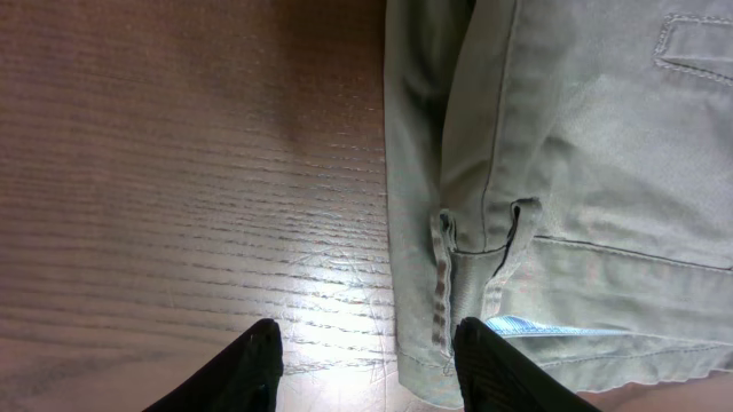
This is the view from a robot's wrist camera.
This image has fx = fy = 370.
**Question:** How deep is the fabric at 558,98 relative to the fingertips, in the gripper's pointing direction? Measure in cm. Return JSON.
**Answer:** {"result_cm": 6.7}

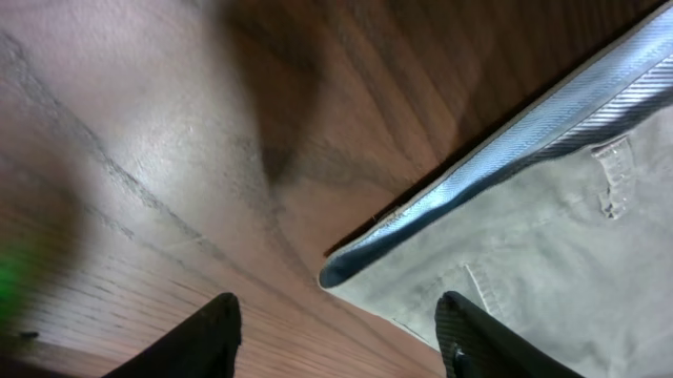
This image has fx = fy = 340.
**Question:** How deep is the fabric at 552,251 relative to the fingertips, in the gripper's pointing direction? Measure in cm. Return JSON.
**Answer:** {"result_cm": 6.0}

